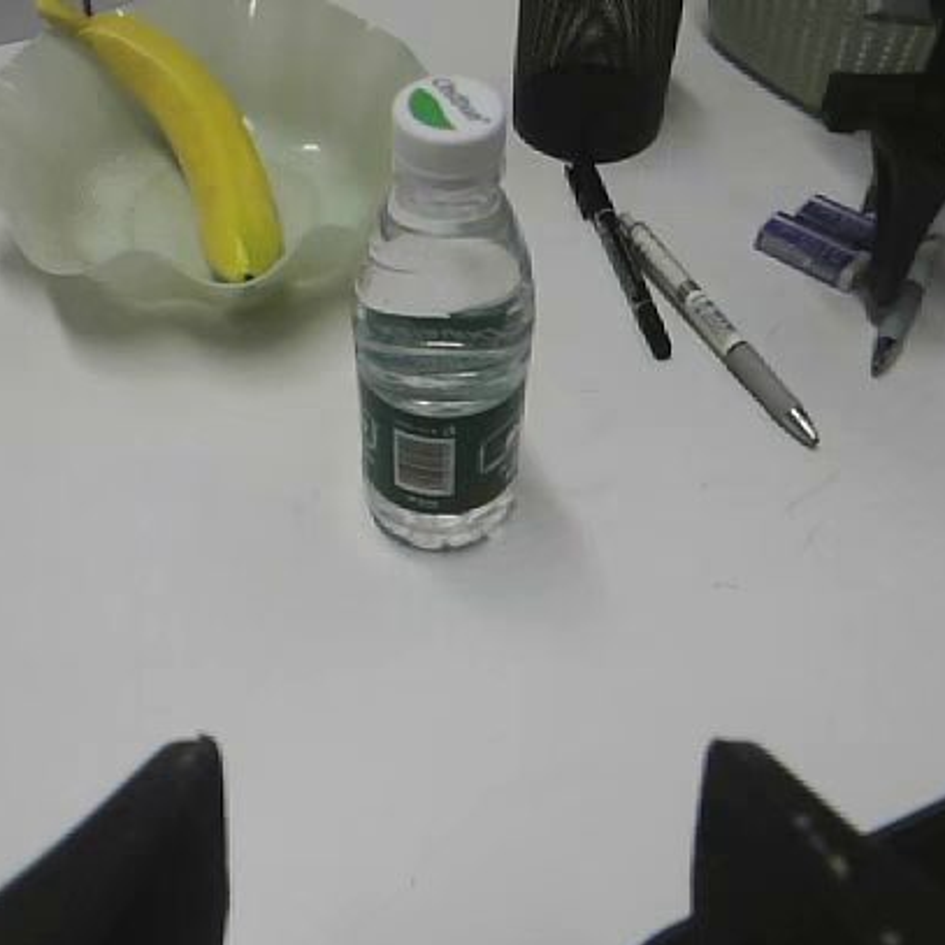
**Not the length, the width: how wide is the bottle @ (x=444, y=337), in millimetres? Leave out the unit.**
56

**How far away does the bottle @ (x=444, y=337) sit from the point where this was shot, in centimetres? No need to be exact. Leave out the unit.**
34

